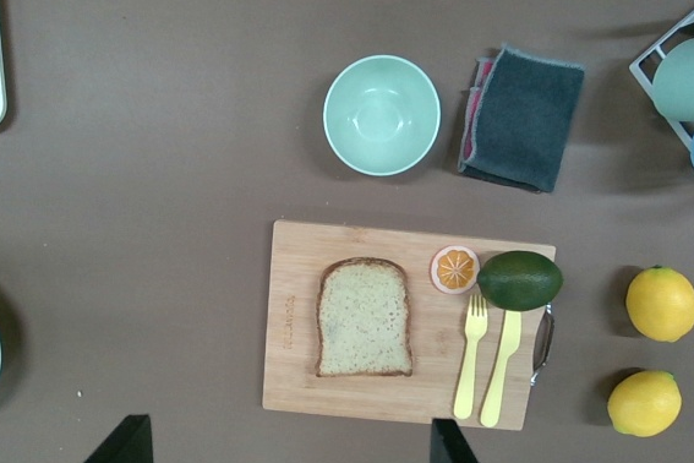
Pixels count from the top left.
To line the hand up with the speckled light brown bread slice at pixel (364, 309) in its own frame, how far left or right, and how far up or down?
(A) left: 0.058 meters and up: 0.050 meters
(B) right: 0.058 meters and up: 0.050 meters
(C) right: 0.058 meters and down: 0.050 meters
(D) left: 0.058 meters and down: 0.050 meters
C
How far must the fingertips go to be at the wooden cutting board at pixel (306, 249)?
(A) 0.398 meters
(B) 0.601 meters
A
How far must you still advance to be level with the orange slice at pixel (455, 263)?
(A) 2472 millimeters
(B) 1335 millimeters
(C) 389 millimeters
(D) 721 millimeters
C
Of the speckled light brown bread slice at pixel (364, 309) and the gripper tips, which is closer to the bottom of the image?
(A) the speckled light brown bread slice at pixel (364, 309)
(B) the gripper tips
B
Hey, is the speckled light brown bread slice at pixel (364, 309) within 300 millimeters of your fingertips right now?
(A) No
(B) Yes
A
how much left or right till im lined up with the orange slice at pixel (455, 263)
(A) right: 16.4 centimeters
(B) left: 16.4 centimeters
A
